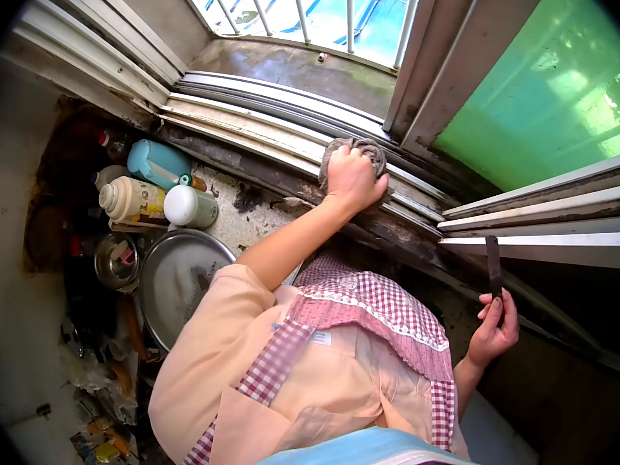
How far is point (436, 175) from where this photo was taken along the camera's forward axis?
16.29 inches

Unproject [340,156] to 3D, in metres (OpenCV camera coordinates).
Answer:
(0.048, -0.121, 0.364)

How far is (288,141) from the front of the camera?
449 millimetres

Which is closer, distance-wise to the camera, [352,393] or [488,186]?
[352,393]

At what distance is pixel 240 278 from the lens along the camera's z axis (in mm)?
305

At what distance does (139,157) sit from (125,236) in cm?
26.7

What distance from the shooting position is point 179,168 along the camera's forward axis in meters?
0.63

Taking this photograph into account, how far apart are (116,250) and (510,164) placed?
41.37 inches

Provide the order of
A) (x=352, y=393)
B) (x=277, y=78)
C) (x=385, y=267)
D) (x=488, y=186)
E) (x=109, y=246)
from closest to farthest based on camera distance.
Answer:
1. (x=352, y=393)
2. (x=488, y=186)
3. (x=277, y=78)
4. (x=109, y=246)
5. (x=385, y=267)

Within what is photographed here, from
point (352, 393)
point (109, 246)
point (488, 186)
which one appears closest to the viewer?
point (352, 393)

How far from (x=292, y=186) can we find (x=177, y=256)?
0.42 meters

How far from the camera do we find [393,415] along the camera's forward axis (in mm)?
152

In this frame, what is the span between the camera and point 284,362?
18.7 centimetres

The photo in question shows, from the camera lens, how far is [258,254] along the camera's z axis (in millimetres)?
330

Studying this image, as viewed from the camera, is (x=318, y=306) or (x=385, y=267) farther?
(x=385, y=267)

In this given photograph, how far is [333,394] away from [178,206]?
0.55 meters

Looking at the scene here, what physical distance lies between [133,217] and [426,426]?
68.8 centimetres

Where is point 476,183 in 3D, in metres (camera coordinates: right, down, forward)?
(0.326, -0.098, 0.376)

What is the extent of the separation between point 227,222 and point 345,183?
45.3 centimetres

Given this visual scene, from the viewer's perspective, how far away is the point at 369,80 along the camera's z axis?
462mm

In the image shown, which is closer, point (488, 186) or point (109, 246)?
point (488, 186)

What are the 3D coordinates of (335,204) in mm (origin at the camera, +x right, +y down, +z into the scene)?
(37, -41, 349)

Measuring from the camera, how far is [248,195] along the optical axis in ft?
2.21
